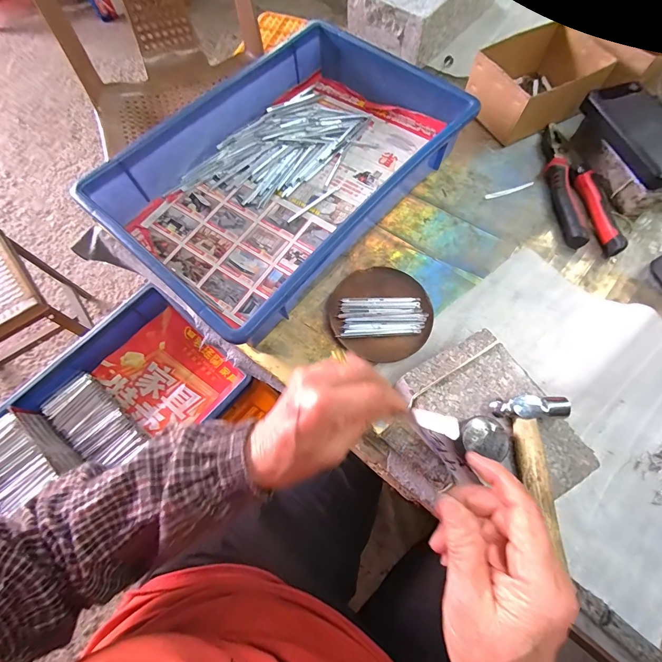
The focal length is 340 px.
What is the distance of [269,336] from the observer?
39.8 centimetres

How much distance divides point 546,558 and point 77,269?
1.277m

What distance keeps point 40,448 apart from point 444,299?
664 millimetres

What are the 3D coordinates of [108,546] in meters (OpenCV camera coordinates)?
(-0.159, 0.154, 0.244)

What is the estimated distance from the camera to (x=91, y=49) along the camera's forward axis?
1291 mm

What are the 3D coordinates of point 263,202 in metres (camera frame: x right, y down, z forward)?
(-0.091, -0.174, 0.462)

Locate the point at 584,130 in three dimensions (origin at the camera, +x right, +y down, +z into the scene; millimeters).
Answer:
(349, -275, 470)

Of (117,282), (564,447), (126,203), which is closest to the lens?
(564,447)

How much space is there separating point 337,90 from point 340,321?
1.317 feet

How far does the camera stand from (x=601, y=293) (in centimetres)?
40.7

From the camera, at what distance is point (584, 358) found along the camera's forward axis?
14.39 inches

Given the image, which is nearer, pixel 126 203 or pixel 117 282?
pixel 126 203

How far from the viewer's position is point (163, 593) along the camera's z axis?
324 millimetres

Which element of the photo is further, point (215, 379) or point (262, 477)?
point (215, 379)

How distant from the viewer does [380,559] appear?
18.09 inches

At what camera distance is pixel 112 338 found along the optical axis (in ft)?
2.140

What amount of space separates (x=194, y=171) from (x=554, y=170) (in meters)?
0.489

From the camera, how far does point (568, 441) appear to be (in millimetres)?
293

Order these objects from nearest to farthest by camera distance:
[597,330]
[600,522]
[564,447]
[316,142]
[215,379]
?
[564,447]
[600,522]
[597,330]
[316,142]
[215,379]

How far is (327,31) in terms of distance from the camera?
489mm

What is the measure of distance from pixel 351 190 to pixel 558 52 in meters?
0.373

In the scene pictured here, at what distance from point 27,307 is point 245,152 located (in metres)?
0.558

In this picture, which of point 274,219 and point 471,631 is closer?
point 471,631
